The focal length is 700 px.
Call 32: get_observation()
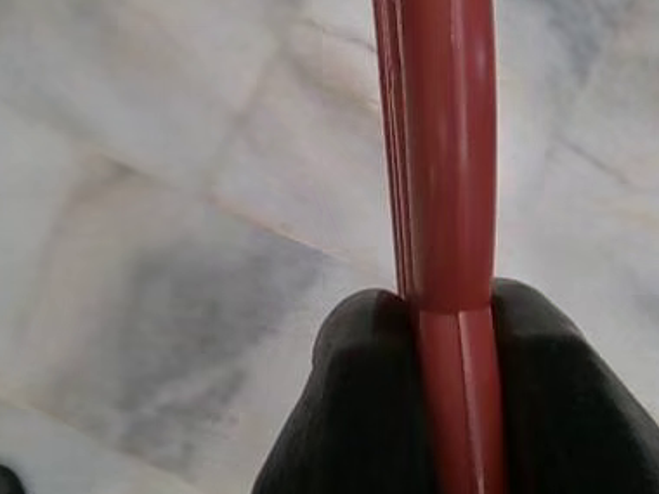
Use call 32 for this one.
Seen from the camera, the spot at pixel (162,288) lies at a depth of 27 inches.
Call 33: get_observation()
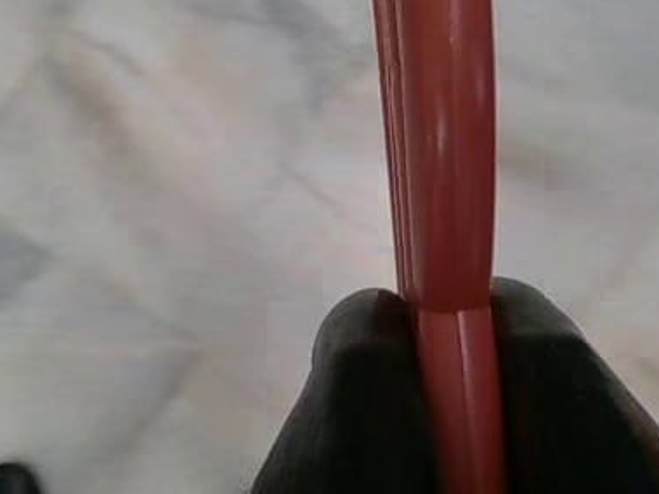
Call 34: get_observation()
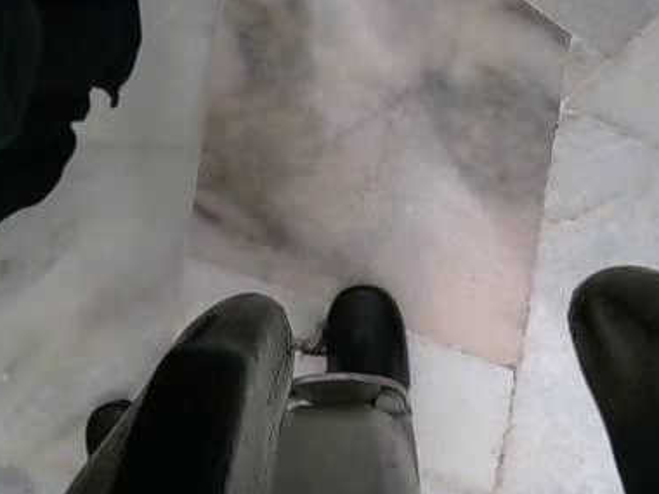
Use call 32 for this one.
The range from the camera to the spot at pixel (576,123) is 28 inches.
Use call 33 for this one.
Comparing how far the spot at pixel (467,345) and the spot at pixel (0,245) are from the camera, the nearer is the spot at pixel (467,345).
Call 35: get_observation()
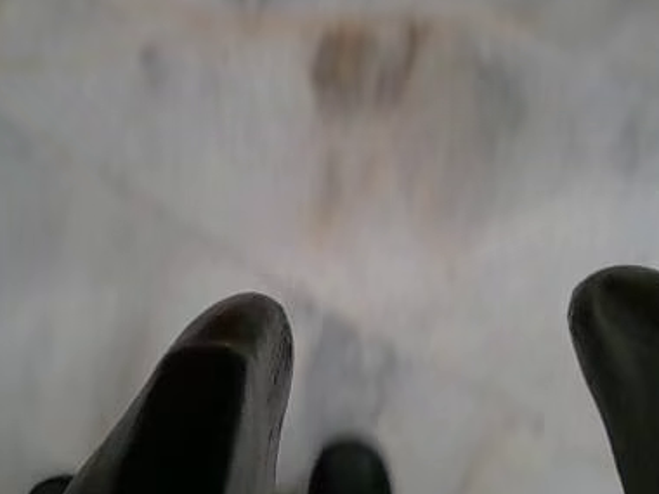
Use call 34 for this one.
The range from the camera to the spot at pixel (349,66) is 25 inches.
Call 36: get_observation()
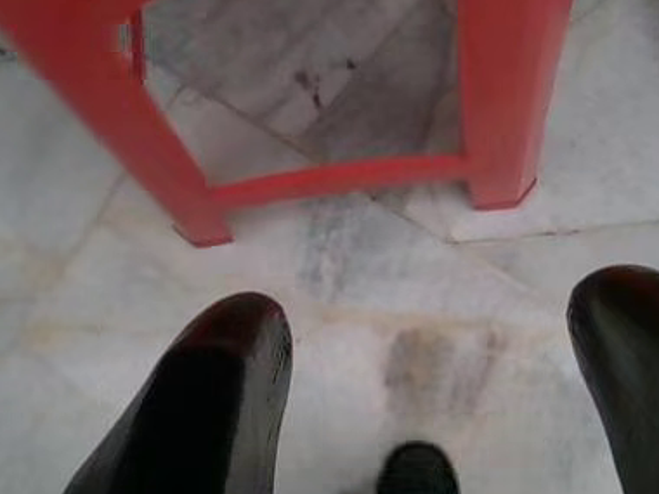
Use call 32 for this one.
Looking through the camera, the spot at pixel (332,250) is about 27 inches away.
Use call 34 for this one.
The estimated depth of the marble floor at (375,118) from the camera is 25 inches.
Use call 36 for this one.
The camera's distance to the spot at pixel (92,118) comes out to 16 inches.
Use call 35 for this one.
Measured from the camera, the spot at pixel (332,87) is 26 inches away.
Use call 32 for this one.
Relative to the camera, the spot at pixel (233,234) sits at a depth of 27 inches.
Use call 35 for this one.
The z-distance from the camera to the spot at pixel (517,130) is 25 inches.
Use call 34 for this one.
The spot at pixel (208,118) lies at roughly 25 inches from the camera.
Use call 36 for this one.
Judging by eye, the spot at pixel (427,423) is 25 inches from the camera.
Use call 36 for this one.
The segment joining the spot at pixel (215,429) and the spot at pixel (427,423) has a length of 23 inches.
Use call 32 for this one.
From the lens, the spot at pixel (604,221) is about 27 inches away.
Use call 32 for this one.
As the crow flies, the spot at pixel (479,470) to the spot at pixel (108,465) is 26 inches.
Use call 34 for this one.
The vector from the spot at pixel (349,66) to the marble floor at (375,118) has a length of 2 inches.
